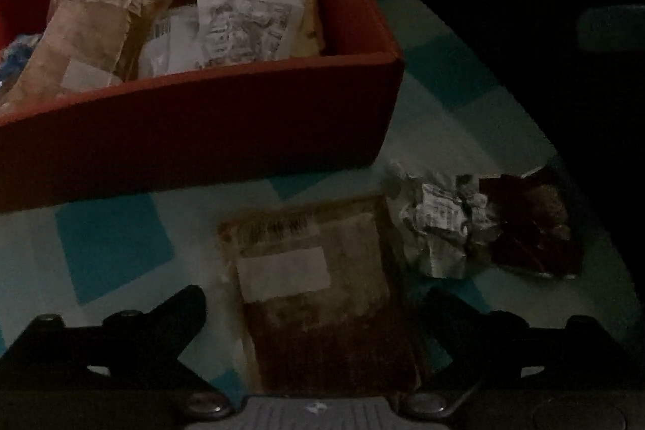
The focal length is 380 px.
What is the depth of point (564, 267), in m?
0.164
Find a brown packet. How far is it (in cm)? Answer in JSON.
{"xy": [312, 286], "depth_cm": 15.6}
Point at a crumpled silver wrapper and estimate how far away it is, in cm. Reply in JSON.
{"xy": [443, 221], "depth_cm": 15.5}
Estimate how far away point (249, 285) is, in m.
0.157
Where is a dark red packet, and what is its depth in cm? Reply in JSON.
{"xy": [535, 226], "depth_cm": 16.7}
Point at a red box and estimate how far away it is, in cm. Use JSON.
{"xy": [192, 125], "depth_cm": 13.9}
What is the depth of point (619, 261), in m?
0.171
